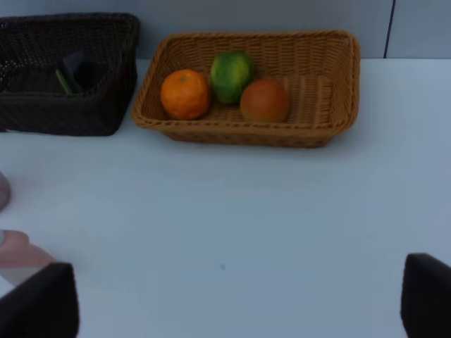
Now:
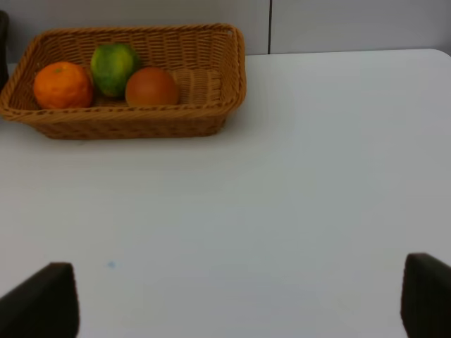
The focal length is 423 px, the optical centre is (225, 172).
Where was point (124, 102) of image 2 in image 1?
[238, 109]
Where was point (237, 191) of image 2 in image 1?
[339, 210]
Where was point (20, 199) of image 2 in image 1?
[147, 195]
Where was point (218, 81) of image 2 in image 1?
[328, 89]
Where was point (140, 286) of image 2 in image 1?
[246, 291]
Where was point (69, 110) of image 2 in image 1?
[192, 122]
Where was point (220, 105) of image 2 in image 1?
[331, 126]
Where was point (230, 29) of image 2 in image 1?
[347, 37]
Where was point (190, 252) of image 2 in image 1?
[292, 265]
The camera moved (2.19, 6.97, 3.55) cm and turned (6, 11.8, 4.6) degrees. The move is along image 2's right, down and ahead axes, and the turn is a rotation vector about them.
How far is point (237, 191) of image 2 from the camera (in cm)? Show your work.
Same point in image 1: (339, 210)
Lens distortion: small
Without the rotation = (339, 210) rotated by (-6, -11.8, -4.6) degrees = (255, 248)
Parallax in y = 248 - 191 = 57 px
Pixels from centre = 248 - 172 = 76 px
Depth = (focal length · move down - pixels from centre · move ahead) / parallax = (423 · 6.97 - 76 · 3.55) / 57 = (2948.31 - 269.8) / 57 = 2678.51 / 57 = 47.0 cm
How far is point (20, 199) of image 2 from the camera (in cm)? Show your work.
Same point in image 1: (147, 195)
Lens distortion: small
Without the rotation = (147, 195) rotated by (-6, -11.8, -4.6) degrees = (55, 253)
Parallax in y = 253 - 199 = 54 px
Pixels from centre = 253 - 172 = 81 px
Depth = (focal length · move down - pixels from centre · move ahead) / parallax = (423 · 6.97 - 81 · 3.55) / 54 = (2948.31 - 287.55) / 54 = 2660.76 / 54 = 49.3 cm
